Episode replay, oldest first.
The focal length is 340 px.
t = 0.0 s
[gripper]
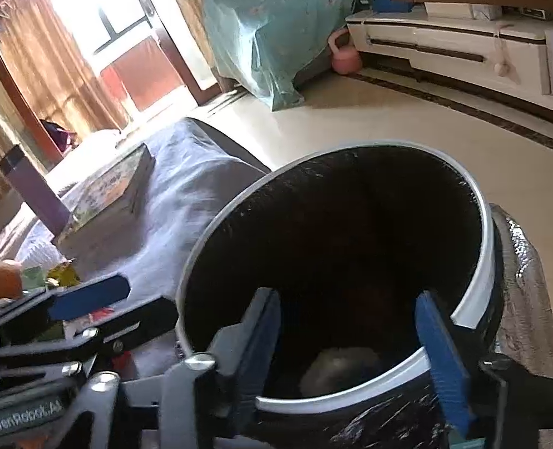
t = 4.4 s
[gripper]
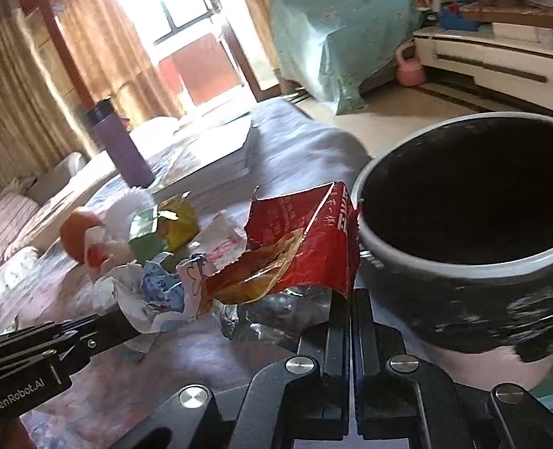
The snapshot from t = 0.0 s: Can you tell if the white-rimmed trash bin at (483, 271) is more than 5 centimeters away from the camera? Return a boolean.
true
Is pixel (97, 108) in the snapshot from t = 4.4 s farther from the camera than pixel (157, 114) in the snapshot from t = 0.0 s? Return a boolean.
false
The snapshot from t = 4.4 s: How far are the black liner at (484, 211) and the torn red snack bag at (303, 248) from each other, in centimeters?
26.0 centimeters
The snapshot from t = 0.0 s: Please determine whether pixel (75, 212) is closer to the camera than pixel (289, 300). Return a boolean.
false
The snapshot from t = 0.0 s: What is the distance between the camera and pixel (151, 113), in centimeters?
341.4 centimeters
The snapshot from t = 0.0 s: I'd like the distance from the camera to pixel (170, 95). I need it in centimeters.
345.7 centimeters
